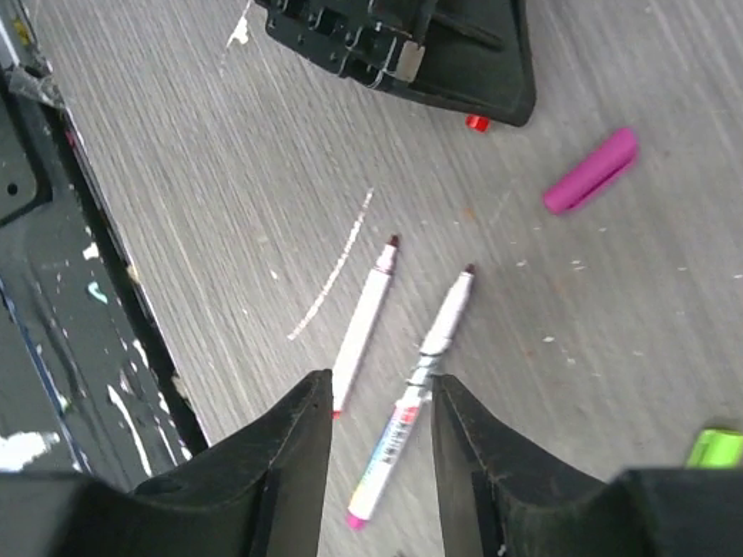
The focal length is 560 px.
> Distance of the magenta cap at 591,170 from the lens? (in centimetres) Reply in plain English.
Estimated at 22.2 cm.
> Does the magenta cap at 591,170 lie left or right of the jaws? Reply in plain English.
The answer is right.
